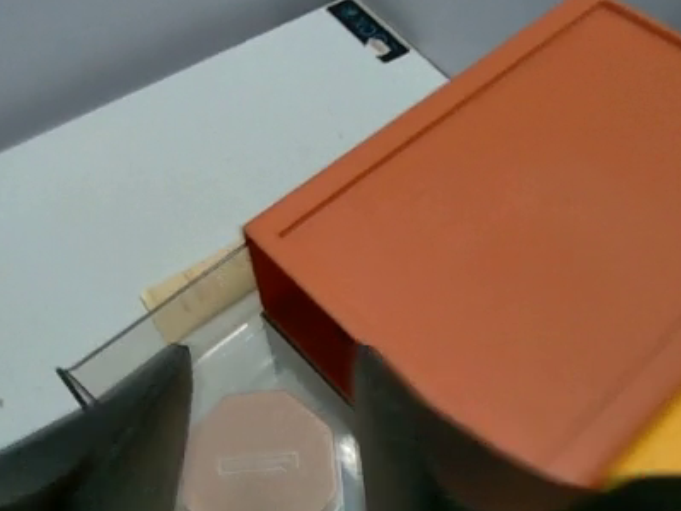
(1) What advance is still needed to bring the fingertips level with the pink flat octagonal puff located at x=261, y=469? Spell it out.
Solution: Three centimetres.
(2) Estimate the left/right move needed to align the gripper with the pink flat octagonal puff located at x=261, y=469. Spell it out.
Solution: One centimetre to the left.
